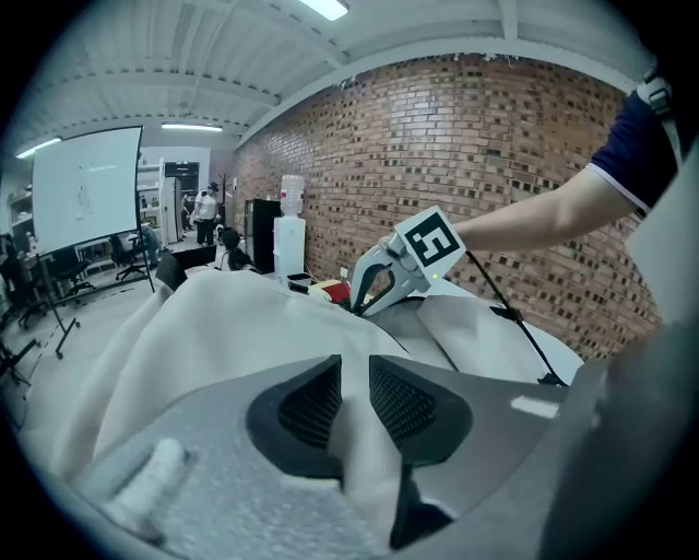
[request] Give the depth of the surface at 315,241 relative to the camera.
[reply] 182.5cm
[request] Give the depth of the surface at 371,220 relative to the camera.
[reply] 134.4cm
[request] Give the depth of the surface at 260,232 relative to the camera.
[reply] 195.7cm
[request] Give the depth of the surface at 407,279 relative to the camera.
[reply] 24.2cm
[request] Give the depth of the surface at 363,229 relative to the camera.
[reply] 141.5cm
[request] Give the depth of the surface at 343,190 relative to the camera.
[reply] 144.2cm
